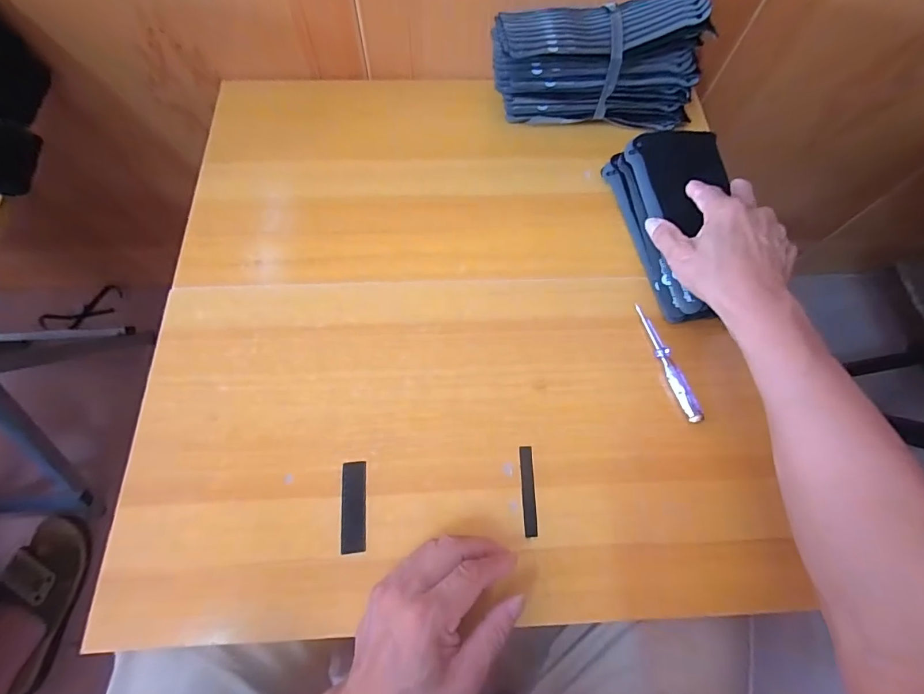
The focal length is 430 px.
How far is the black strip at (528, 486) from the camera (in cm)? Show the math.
Edge pixels: (525, 446), (531, 538)
Actual size parallel to the image plane ≈ 7.7 cm
Size in pixels = sqrt((531 - 525)^2 + (538 - 446)^2) = 92 px
Distance from the camera = focal length * actual size / size in pixels = 430 * 7.7 / 92 = 36.0 cm
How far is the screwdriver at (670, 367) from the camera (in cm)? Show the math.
Edge pixels: (635, 305), (698, 422)
Actual size parallel to the image plane ≈ 12.3 cm
Size in pixels = sqrt((698 - 635)^2 + (422 - 305)^2) = 133 px
Distance from the camera = focal length * actual size / size in pixels = 430 * 12.3 / 133 = 39.8 cm
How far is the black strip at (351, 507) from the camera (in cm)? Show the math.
Edge pixels: (353, 461), (353, 553)
Actual size parallel to the image plane ≈ 7.4 cm
Size in pixels = 553 - 461 = 92 px
Distance from the camera = focal length * actual size / size in pixels = 430 * 7.4 / 92 = 34.6 cm
